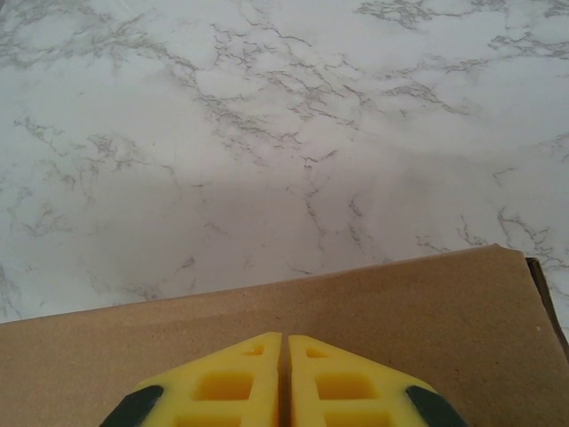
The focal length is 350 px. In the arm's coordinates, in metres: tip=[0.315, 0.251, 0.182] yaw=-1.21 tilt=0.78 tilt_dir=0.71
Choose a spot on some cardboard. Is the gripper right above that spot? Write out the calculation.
Cardboard: pixel (459, 320)
Where the gripper would land: (365, 333)
Error right in the picture ≈ 0.045 m
Error up in the picture ≈ 0.008 m
Picture right, in the arm's axes = (cos(yaw), sin(yaw)) = (cos(-1.21), sin(-1.21)) = (0.353, -0.936)
Picture up, in the arm's axes = (-sin(yaw), cos(yaw)) = (0.936, 0.353)
Move = error right * picture right + error up * picture up = 0.045 * (0.353, -0.936) + 0.008 * (0.936, 0.353) = (0.023, -0.039) m
Target = tip + move = (0.315, 0.251) + (0.023, -0.039) = (0.338, 0.212) m
Length of the move = sqrt(0.023^2 + (-0.039)^2) = 0.045 m
Lined up (within 0.02 m)? 0.045 >= 0.02, so no
